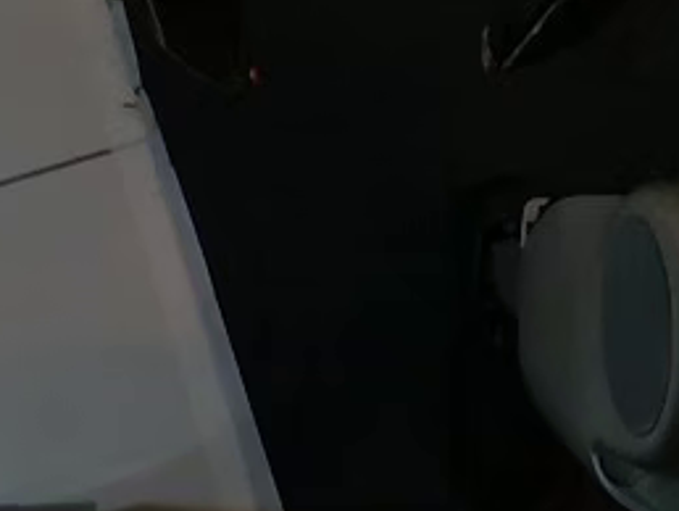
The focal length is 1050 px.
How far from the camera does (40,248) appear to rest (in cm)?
58.9

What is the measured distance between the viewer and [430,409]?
58.1 cm

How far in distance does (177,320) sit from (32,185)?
0.117 meters

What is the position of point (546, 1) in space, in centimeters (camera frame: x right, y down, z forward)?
(1.8, -2.3, 9.4)

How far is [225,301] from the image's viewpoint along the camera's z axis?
58.5 cm

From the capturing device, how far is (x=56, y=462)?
1.841 ft

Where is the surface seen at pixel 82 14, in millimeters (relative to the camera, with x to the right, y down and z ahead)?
(-156, -146, 621)

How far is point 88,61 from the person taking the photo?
61.6cm

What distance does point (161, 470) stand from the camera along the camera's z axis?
0.563m

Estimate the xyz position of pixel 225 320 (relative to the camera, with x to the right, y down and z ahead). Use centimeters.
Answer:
(-6.4, 3.5, 58.2)

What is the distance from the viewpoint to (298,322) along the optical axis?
0.588 meters

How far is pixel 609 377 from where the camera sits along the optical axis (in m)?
0.291

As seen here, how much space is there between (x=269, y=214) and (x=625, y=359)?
34.3 centimetres

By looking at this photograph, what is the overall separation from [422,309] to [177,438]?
153mm

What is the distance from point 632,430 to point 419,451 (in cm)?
31.3

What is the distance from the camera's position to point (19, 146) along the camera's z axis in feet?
1.963
